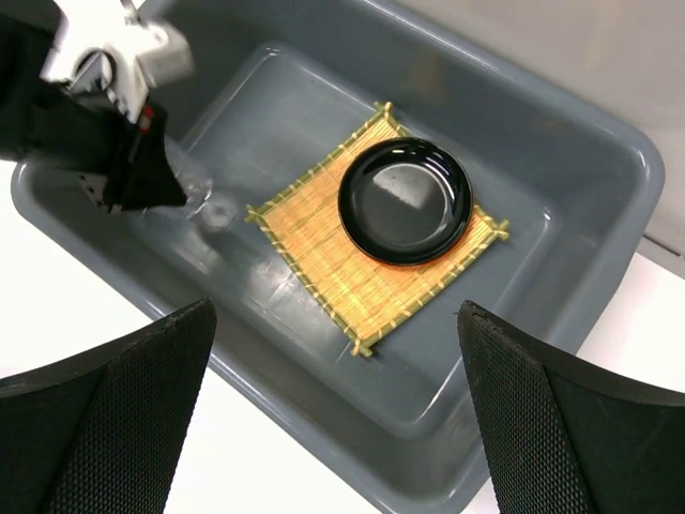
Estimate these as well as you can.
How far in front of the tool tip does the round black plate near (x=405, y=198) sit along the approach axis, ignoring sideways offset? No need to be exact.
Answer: 11 inches
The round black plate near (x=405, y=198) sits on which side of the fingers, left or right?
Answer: right
